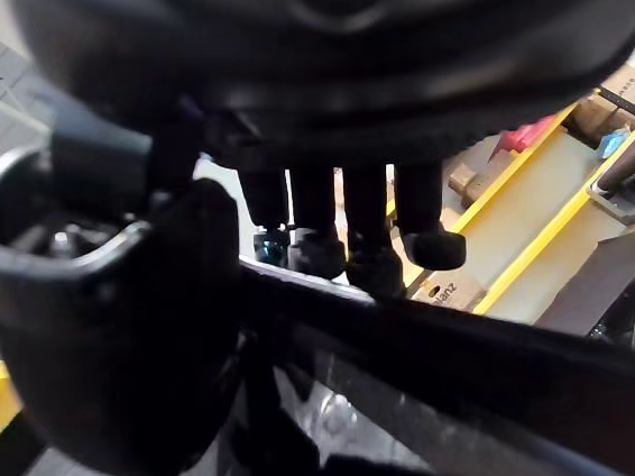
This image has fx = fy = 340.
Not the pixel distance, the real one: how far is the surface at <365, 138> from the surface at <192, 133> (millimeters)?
31 millimeters
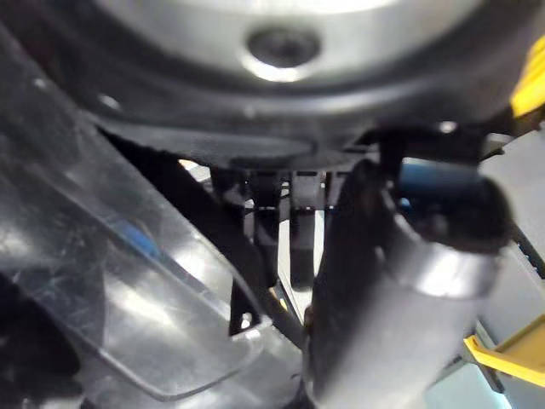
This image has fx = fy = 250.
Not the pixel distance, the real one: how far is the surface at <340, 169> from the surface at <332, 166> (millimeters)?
4 millimeters
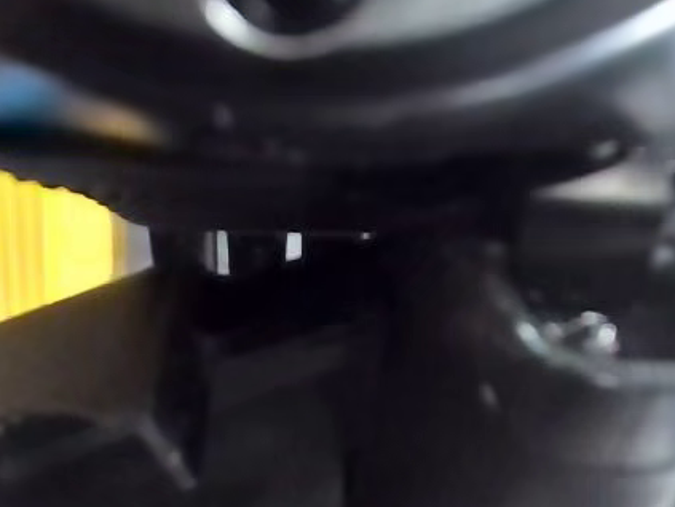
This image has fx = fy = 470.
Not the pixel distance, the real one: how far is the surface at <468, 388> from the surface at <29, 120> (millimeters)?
55 millimeters
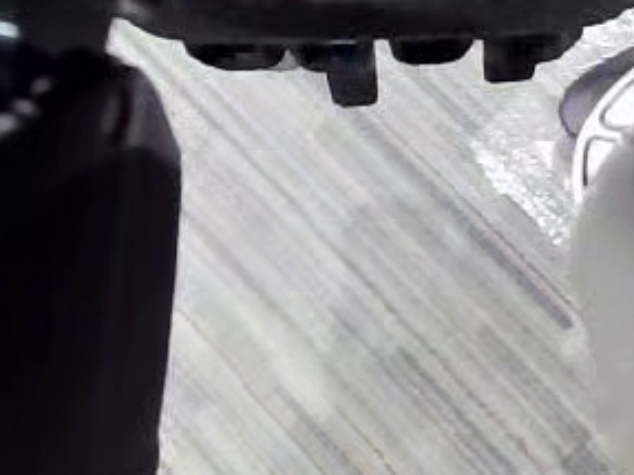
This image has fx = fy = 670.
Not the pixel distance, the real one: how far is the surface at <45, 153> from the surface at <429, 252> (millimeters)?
525 millimeters
